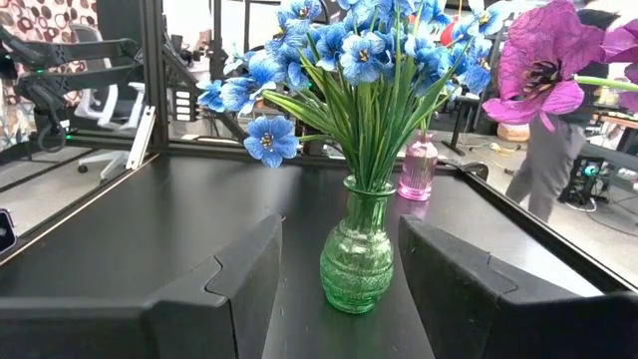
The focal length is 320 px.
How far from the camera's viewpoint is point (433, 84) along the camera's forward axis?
0.25 m

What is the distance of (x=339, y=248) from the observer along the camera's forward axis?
0.33 metres

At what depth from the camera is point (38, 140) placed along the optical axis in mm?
719

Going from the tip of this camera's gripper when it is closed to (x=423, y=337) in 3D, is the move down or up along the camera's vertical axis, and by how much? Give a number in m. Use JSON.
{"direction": "down", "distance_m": 0.134}

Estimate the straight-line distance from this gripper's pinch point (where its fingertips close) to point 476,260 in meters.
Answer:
0.04

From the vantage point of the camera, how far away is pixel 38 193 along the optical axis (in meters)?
2.24

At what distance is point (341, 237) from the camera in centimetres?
32.7

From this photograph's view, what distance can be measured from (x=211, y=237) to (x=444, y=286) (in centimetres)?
39.4

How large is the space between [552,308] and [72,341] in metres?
0.06

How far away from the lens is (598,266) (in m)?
0.44

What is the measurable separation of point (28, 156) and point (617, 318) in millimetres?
3848

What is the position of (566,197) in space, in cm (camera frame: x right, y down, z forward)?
(238.1, 20.0, 306.9)

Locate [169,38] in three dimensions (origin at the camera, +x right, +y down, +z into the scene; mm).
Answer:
(-314, -295, 687)

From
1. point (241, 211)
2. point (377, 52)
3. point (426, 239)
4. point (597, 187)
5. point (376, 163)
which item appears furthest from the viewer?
point (597, 187)

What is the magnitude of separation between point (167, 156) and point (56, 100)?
0.873 ft

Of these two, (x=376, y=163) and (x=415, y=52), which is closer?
(x=415, y=52)

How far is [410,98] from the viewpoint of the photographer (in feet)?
0.85

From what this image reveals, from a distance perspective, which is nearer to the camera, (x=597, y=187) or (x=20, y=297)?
(x=20, y=297)

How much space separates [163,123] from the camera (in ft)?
2.39

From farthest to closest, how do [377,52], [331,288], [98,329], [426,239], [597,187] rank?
[597,187] → [331,288] → [377,52] → [426,239] → [98,329]

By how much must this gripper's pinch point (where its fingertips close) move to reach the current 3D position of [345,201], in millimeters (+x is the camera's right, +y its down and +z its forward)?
(41, 27, 489)

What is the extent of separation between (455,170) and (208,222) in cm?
61.9

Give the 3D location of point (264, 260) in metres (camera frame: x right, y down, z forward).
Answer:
(-0.013, 0.021, 0.081)

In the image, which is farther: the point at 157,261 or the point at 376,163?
the point at 157,261

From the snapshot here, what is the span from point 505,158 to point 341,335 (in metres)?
4.81

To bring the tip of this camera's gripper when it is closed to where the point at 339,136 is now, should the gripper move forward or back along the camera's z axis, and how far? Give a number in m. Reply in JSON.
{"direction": "forward", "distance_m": 0.168}

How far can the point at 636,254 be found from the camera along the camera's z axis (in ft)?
7.45
